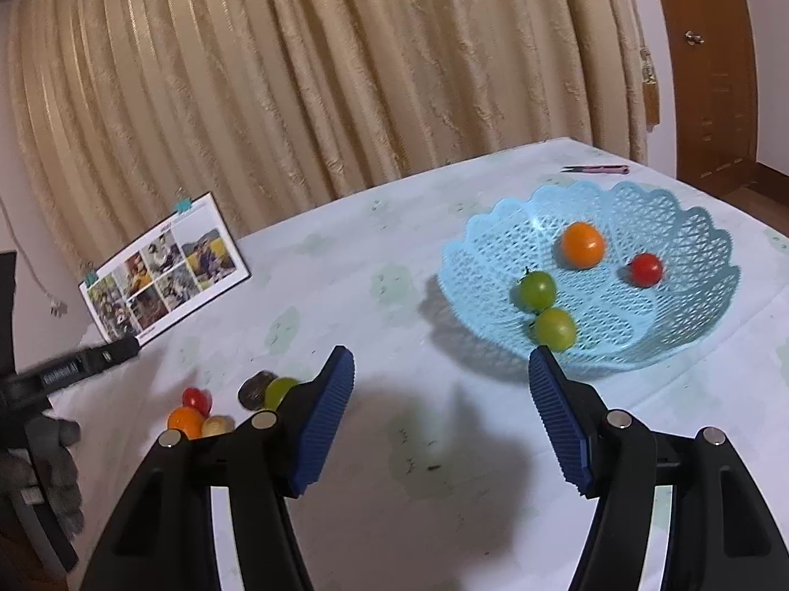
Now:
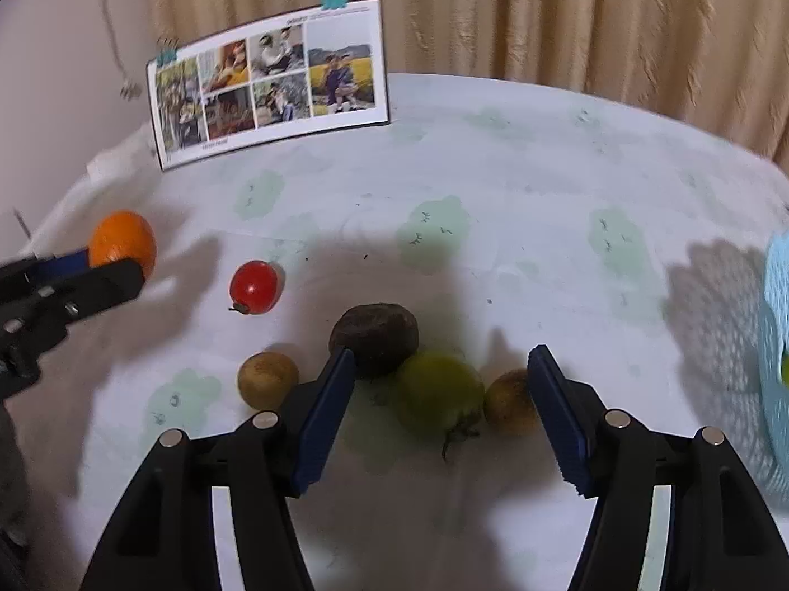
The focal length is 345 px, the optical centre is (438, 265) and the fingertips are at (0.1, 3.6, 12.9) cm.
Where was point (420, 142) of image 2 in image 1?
[270, 281]
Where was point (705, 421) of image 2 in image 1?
[456, 354]
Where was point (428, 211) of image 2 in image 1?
[279, 321]
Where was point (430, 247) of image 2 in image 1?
[282, 340]
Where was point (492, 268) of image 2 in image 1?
[314, 335]
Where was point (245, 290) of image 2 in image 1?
[190, 402]
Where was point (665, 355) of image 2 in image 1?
[419, 332]
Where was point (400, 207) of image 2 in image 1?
[264, 326]
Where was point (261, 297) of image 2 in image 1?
[200, 404]
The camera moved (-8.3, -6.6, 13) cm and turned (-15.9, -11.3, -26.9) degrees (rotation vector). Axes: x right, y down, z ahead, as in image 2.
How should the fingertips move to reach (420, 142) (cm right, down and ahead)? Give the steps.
Match in image 1: (270, 281)
Lens distortion: too large to triangulate
Depth ≈ 29.8 cm
Right of the camera ≈ -1.6 cm
Down from the camera ≈ -11.1 cm
Offset = (right, down, depth) - fingertips = (-1.6, -11.1, 29.8) - (0.1, 3.6, 12.9) = (-1.7, -14.7, 16.9) cm
Would closing now pinch that exact spot? no
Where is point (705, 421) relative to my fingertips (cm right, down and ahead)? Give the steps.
Match in image 1: (456, 354)
Lens distortion: too large to triangulate
Depth ≈ 11.5 cm
Right of the camera ≈ 12.9 cm
Down from the camera ≈ 7.5 cm
Offset = (right, down, depth) - fingertips = (12.9, 7.5, 11.5) - (0.1, 3.6, 12.9) = (12.8, 3.9, -1.4) cm
Would closing now pinch that exact spot? no
